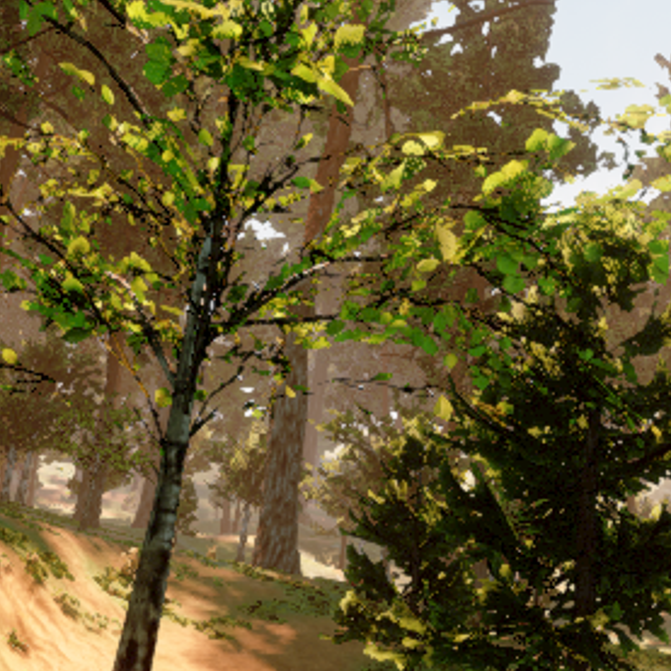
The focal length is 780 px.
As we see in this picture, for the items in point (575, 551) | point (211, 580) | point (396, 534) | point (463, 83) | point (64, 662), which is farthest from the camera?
point (463, 83)

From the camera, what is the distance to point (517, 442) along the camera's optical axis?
37.1 feet

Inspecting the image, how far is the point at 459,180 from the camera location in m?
33.4

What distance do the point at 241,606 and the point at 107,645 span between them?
21.6 ft

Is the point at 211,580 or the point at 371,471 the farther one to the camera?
the point at 371,471

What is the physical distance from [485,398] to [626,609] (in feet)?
12.1

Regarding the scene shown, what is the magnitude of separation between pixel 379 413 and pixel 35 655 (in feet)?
196

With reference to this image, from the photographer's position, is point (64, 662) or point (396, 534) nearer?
point (64, 662)

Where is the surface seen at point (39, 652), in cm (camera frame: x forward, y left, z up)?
(1393, 579, -623)

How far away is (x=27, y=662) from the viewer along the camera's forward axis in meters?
13.2

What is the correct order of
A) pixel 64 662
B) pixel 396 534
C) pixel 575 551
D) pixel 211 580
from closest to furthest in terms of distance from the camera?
pixel 575 551, pixel 64 662, pixel 396 534, pixel 211 580

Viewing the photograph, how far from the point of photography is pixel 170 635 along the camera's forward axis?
18469mm

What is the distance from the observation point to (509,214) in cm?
737

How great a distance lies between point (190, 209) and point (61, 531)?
14.9 m

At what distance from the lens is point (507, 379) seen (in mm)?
8843

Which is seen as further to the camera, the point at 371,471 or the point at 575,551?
the point at 371,471

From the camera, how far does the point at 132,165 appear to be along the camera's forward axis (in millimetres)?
37189

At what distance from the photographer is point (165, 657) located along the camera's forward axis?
1709cm

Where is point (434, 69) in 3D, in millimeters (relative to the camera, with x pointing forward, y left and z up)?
(38608, -4156, 12123)

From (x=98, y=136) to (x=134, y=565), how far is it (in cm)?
2382

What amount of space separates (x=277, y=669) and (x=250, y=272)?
159 feet

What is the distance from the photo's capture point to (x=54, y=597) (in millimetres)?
16245

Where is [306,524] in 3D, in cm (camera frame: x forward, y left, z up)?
(7349, 317, -1831)
